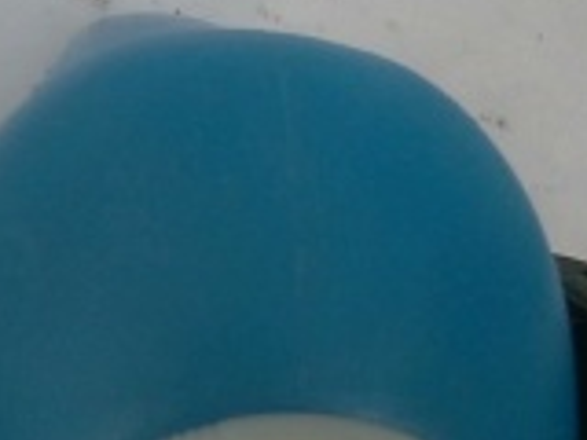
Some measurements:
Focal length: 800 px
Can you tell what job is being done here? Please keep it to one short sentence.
It isn't clear what the task is, as the view is just a close-up of a smooth, blue, rounded object.

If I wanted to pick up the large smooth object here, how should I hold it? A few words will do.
Gently, with a wide, even grip

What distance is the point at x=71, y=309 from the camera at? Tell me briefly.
About 66 millimetres from the camera.

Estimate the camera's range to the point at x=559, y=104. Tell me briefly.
Roughly 245 millimetres from the viewpoint.

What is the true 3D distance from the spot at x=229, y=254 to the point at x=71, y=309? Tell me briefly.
About 14 millimetres.

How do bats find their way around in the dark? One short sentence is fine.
Many bats make high-pitched calls and listen for the echoes.

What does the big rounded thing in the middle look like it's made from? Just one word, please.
Plastic

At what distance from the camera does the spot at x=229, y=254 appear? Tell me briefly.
69 millimetres, roughly.

